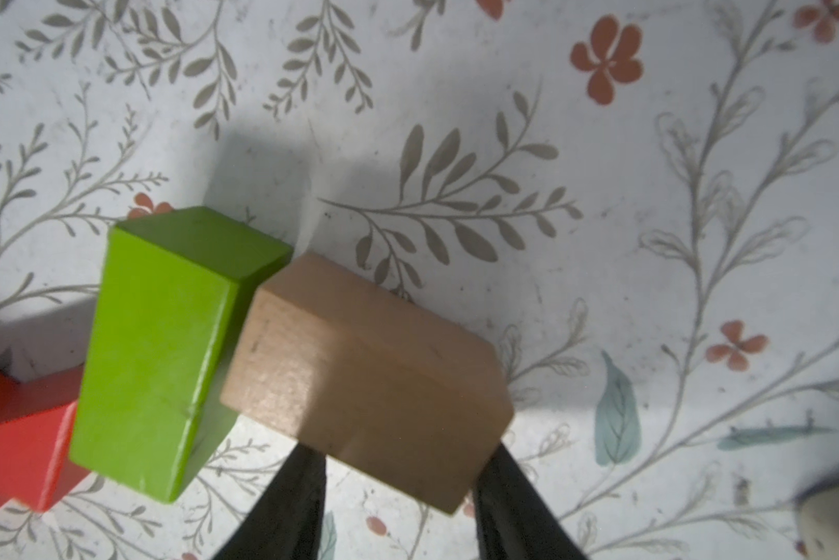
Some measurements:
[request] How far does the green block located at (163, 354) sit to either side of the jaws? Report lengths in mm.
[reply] 54 left
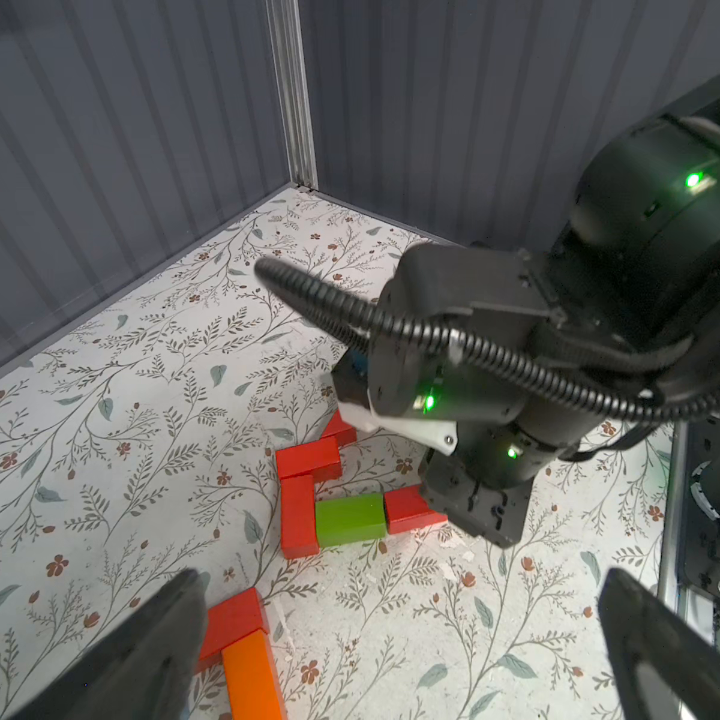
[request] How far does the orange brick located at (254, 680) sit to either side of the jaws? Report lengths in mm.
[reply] 102 left
